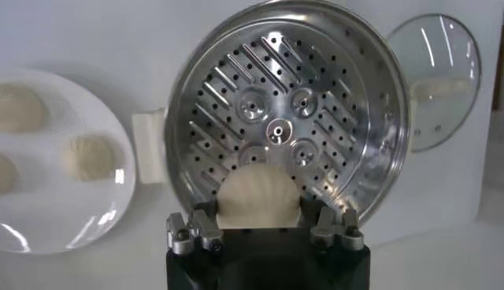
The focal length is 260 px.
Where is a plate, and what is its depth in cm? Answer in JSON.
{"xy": [60, 210], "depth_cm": 46.8}
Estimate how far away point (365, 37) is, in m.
0.296
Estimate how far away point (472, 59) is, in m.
0.581
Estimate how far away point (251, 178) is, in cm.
23.7
